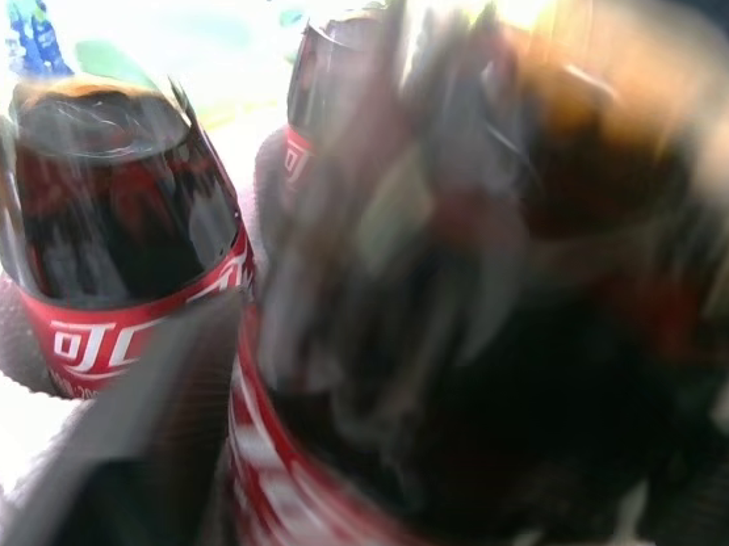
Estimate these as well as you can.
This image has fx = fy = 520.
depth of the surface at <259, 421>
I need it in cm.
Around 6.4 centimeters
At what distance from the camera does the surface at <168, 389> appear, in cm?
Around 6.6 centimeters
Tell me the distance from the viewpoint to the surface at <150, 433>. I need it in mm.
Around 61 millimeters
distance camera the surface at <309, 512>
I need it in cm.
Around 6.3 centimeters
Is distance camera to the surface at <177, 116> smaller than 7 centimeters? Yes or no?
No
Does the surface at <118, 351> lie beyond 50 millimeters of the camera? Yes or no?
Yes
